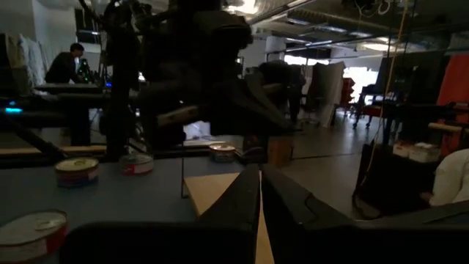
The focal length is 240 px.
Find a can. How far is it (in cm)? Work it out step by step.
Pixel: (135, 162)
Opposite edges: (121, 164), (153, 164)
Apparent size = 153 - 121 = 32 px
True size ≈ 8.0 cm
Depth = focal length * true size / apparent size = 240 * 8.0 / 32 = 60.0 cm
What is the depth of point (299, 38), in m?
4.312
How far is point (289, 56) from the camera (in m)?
4.278
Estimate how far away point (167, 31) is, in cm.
28.4
